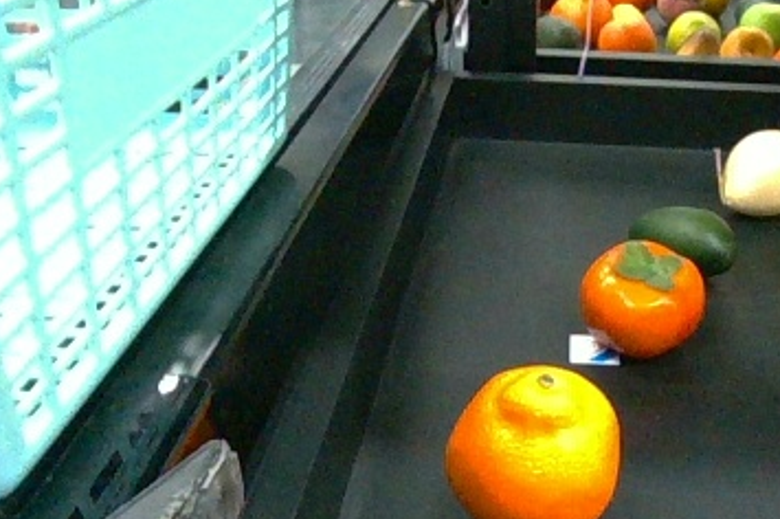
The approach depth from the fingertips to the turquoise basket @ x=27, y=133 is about 0.177 m.
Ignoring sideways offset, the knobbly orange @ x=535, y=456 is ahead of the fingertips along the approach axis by 0.284 m.
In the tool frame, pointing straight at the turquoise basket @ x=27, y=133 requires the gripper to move down.
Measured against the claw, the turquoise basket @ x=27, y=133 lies left.
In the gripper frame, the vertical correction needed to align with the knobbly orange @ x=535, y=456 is 0.238 m down.
